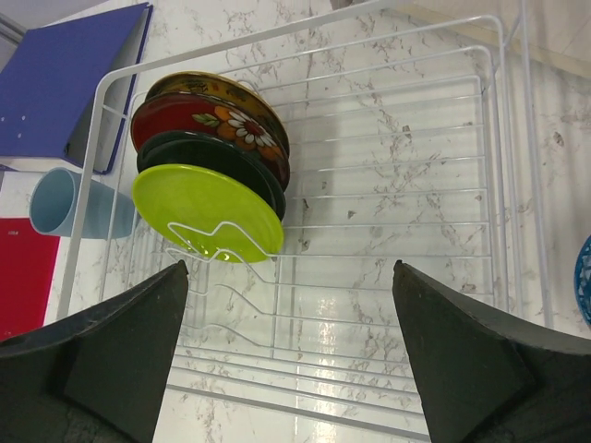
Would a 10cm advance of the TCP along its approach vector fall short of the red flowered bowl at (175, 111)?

Yep

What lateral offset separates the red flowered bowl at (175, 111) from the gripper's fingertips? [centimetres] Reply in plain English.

I need to move sideways to line up with the red flowered bowl at (175, 111), and the move is 9.9cm left.

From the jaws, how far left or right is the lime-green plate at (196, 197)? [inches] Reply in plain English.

To line the gripper up with the lime-green plate at (196, 197), it needs to move 3.3in left.

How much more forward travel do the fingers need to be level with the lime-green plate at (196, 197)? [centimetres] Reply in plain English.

The approach-axis offset between the TCP and the lime-green plate at (196, 197) is 14.2cm.

